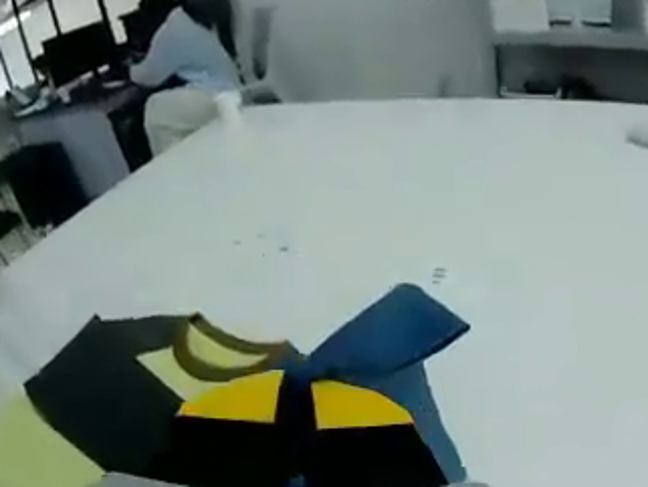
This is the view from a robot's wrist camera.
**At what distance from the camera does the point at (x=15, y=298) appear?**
~55.3 cm

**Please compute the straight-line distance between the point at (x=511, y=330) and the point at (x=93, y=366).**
~43.7 cm

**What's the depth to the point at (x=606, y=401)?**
~29.0 cm

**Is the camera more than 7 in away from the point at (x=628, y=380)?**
yes

